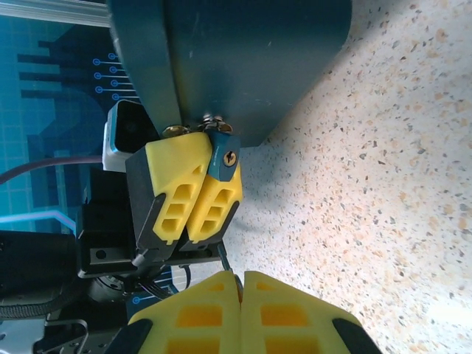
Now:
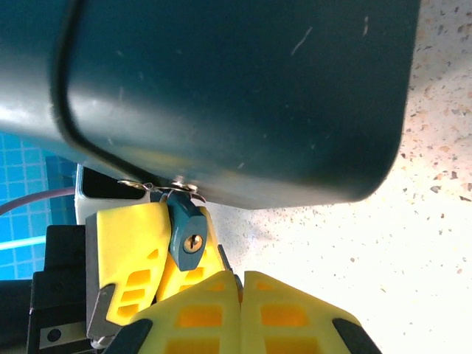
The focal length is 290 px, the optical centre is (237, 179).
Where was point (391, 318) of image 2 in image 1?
[330, 268]
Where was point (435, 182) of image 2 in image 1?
[362, 150]
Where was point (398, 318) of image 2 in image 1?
[335, 268]
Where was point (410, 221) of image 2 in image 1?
[345, 184]
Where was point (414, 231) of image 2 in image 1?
[348, 192]
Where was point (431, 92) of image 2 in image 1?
[361, 76]
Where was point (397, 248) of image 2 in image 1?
[335, 209]
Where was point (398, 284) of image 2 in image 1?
[335, 239]
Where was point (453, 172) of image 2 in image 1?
[375, 141]
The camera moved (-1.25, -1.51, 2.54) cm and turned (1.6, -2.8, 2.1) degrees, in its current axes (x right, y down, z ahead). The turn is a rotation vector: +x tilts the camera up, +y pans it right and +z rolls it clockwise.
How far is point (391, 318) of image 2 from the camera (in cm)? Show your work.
In image 1: (330, 268)
Lens distortion: small
With the camera's turn undone = (330, 268) rotated by (-1.6, 2.8, -2.1) degrees = (350, 275)
Parallax in y = 275 - 318 = -43 px
Pixels from centre = 275 - 179 = 96 px
Depth = (focal length · move down - pixels from centre · move ahead) / parallax = (290 · (-1.51) - 96 · 2.54) / (-43) = (-437.9 - 243.84) / (-43) = -681.74 / (-43) = 15.9 cm
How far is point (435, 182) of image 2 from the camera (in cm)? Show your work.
In image 1: (362, 150)
Lens distortion: small
With the camera's turn undone = (362, 150) rotated by (-1.6, 2.8, -2.1) degrees = (378, 153)
Parallax in x = 378 - 435 = -57 px
Pixels from centre = 378 - 237 = 141 px
Depth = (focal length · move right - pixels from centre · move ahead) / parallax = (290 · (-1.25) - 141 · 2.54) / (-57) = (-362.5 - 358.14) / (-57) = -720.64 / (-57) = 12.6 cm
